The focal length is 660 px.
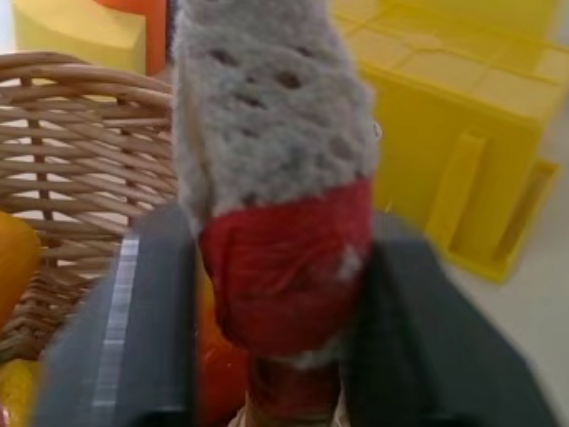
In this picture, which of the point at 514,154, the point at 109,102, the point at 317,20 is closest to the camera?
the point at 317,20

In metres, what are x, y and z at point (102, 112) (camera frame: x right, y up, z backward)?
(-0.059, 0.033, -0.206)

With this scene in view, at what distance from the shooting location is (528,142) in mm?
303

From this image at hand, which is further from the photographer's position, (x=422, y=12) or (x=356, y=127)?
(x=422, y=12)

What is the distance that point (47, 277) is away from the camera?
0.785ft

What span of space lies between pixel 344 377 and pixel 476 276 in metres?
0.253

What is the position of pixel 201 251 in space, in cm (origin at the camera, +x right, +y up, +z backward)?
(-1.0, -0.4, -7.4)

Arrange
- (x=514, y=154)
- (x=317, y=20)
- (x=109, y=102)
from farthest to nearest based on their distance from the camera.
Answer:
(x=514, y=154)
(x=109, y=102)
(x=317, y=20)

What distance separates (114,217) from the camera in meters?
0.229

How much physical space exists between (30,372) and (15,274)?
0.125 ft

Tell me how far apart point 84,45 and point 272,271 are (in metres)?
0.345

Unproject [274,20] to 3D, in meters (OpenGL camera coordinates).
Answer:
(-0.001, 0.019, -0.065)

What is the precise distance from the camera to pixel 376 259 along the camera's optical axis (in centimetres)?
7.4

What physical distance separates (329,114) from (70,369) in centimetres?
3.5

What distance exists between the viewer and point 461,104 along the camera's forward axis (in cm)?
30.2

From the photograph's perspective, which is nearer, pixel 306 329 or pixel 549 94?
pixel 306 329

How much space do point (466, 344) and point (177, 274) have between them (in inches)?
1.14

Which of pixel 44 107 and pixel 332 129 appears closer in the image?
pixel 332 129

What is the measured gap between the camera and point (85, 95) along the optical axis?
0.204 meters

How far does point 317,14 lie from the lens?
0.218ft

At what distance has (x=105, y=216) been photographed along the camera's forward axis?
22.9 cm

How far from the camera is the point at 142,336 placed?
2.37 inches
